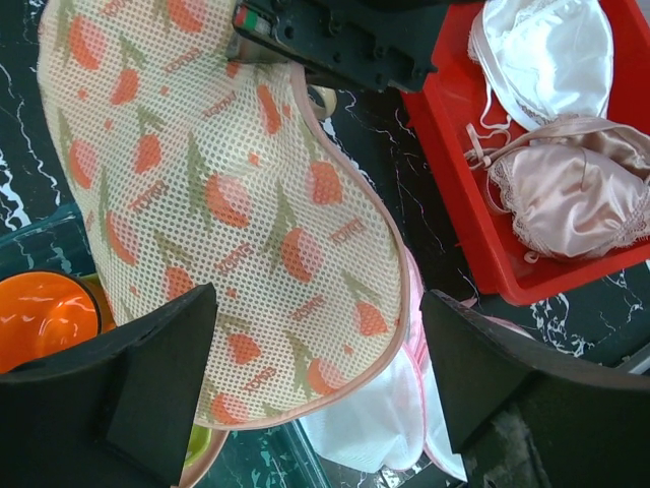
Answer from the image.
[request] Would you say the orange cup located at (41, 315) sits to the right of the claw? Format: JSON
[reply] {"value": false}
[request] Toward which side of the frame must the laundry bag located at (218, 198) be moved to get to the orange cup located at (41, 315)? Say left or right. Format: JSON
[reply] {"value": "left"}
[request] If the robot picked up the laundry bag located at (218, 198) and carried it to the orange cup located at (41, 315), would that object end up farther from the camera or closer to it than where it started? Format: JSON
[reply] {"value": "farther"}
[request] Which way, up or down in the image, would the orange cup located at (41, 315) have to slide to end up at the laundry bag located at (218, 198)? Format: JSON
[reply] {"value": "up"}
